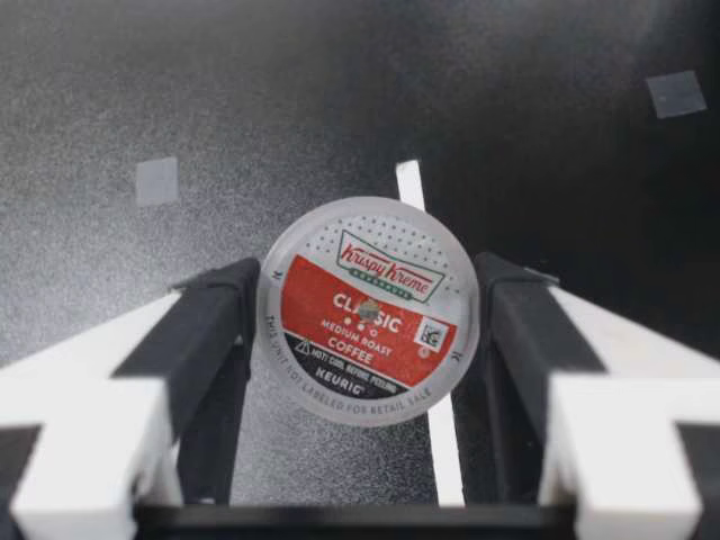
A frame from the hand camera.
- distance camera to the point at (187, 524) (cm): 6.3
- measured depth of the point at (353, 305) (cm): 12.3
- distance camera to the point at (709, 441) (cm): 6.1
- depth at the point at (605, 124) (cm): 28.0
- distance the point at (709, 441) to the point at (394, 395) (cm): 6.6
